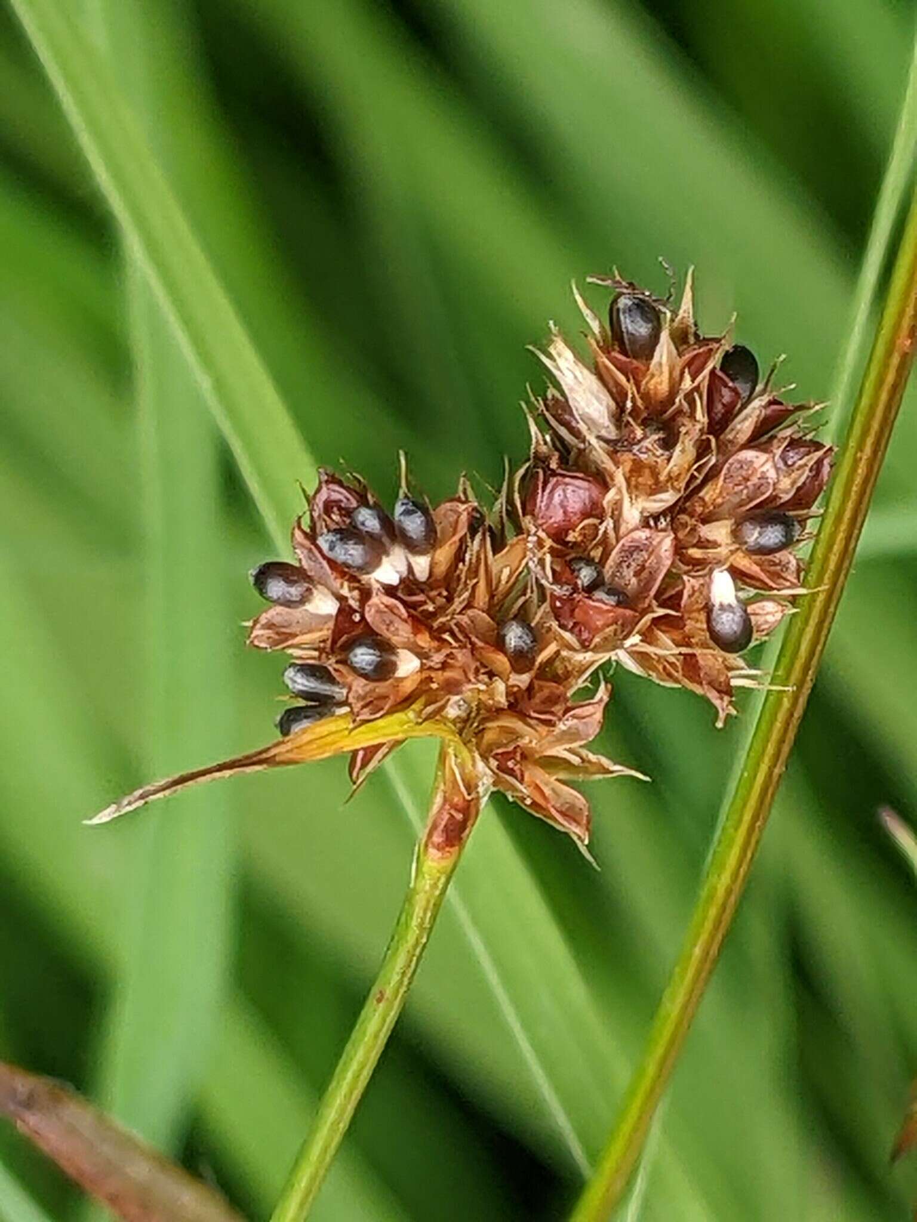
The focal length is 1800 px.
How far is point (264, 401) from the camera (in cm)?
4.3
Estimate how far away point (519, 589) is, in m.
0.035
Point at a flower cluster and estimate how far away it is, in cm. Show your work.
Position in the image: (549, 570)
Edges: (104, 814), (808, 409)
Apparent size = √((808 - 104)² + (814 - 409)²) = 812 px
Real size ≈ 1.5 cm
Depth = focal length × real size / apparent size = 1800 × 1.5 / 812 = 3.3 cm
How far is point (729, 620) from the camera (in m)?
0.033
